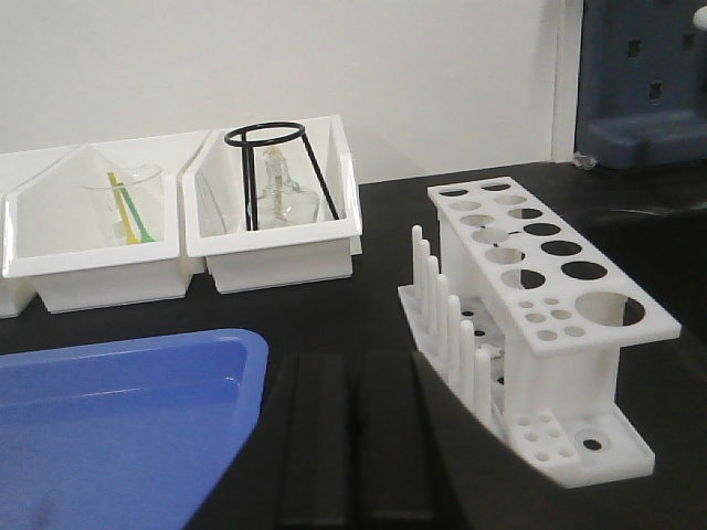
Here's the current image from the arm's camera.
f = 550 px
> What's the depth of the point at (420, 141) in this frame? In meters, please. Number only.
0.744
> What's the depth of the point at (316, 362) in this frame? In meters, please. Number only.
0.106
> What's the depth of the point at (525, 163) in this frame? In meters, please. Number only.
0.761
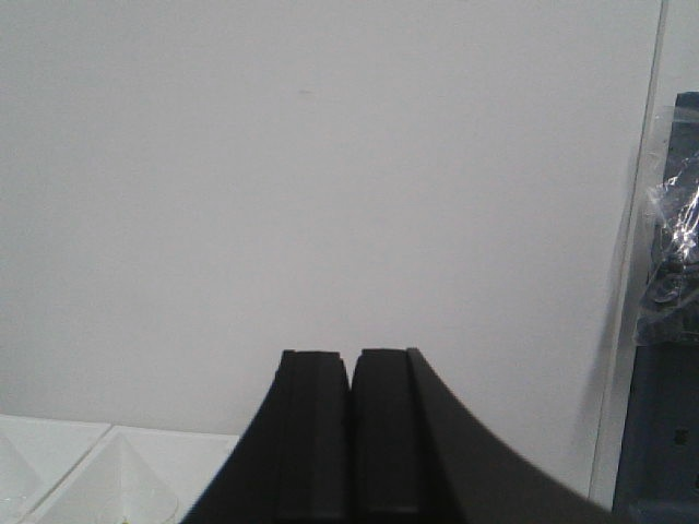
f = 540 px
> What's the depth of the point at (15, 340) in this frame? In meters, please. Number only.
0.720
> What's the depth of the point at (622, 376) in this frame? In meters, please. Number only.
0.665
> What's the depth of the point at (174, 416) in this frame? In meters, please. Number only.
0.726
